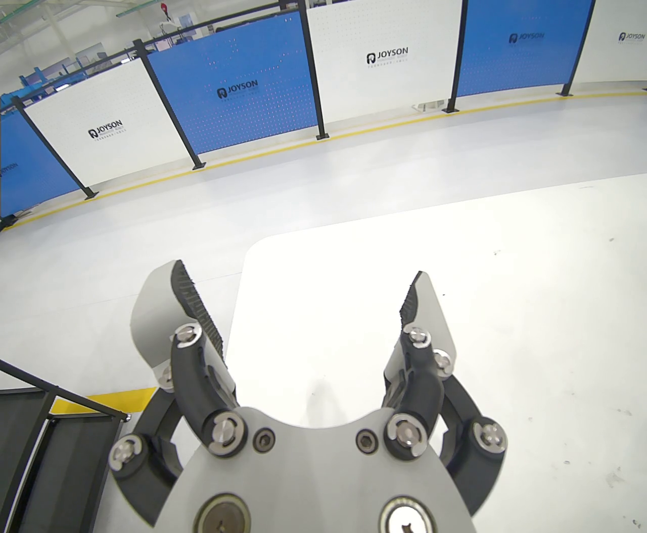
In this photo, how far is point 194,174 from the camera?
2.467 m

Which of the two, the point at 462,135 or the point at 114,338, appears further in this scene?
the point at 462,135

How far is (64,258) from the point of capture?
1.802 meters

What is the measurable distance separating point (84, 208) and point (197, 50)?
1.910m

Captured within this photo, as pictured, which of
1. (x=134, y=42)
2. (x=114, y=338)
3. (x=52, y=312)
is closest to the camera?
(x=114, y=338)

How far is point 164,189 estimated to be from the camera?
2.343 meters

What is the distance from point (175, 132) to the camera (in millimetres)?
2265

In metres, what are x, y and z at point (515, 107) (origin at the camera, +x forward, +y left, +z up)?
(2.408, -2.152, 1.783)

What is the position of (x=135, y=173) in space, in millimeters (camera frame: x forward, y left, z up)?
(2448, 1887, 1045)

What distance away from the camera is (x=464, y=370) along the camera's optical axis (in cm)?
24.5

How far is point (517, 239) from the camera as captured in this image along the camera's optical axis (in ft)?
1.140

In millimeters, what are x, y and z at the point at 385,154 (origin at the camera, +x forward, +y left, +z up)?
(2102, -619, 1044)

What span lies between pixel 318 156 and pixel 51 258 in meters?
2.451

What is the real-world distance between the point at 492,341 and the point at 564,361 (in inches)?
2.76

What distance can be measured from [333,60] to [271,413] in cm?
284.3

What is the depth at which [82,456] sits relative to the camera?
874 millimetres

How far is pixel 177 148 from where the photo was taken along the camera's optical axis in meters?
2.360

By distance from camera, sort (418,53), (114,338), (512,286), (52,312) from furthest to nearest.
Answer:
(418,53) > (52,312) > (114,338) > (512,286)

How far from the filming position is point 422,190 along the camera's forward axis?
5.448ft

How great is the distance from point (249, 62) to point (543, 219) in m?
2.649

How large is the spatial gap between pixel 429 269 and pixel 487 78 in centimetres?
320.8

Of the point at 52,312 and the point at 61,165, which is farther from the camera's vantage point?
the point at 61,165

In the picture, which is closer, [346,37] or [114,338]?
[114,338]
